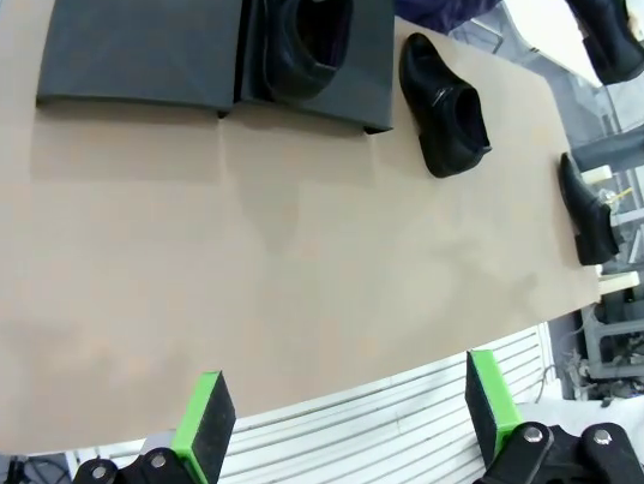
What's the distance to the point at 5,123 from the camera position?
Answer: About 37.1 centimeters.
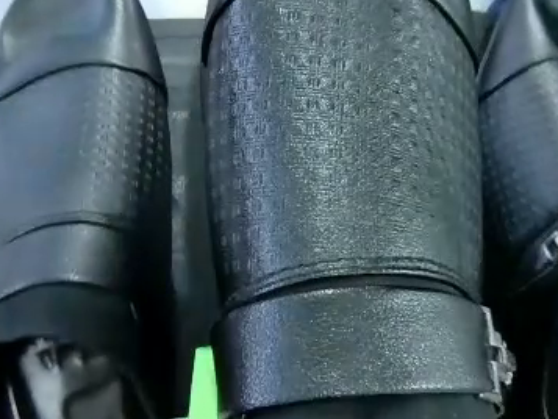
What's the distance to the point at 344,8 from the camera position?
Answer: About 12.2 centimeters.
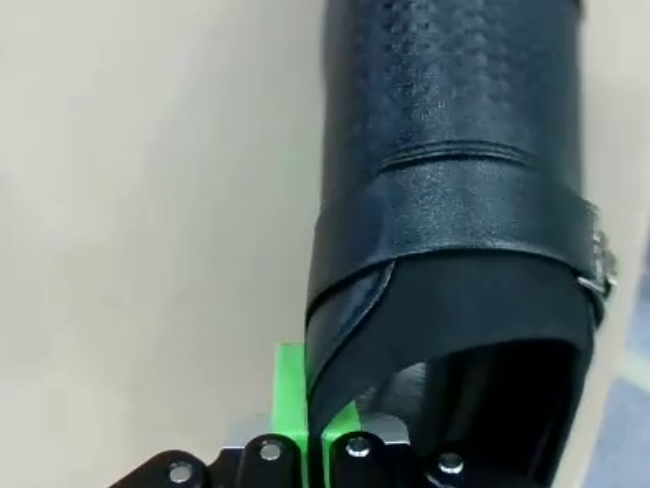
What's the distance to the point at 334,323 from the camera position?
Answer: About 11.9 centimeters.
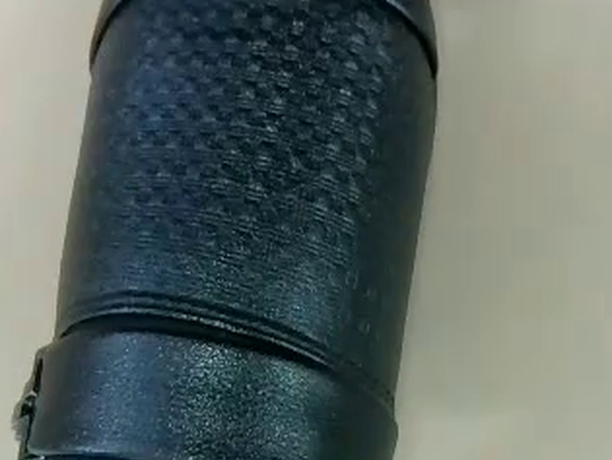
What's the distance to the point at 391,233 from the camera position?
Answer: About 12.3 centimeters.
